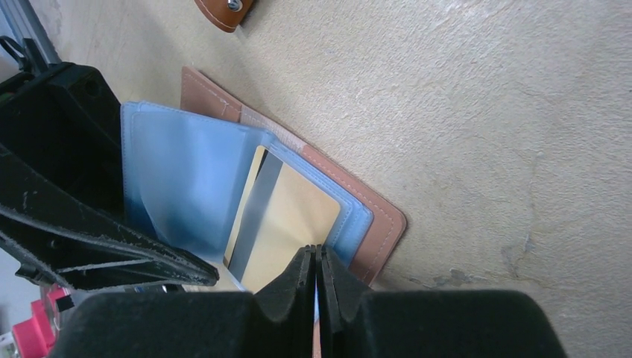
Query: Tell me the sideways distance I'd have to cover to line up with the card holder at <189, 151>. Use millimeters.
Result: Estimate: 61 mm left.
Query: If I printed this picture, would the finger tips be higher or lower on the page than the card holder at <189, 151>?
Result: In the picture, the finger tips appear lower than the card holder at <189, 151>.
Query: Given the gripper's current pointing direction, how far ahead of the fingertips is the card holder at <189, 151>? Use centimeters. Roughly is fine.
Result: Looks like 4 cm.
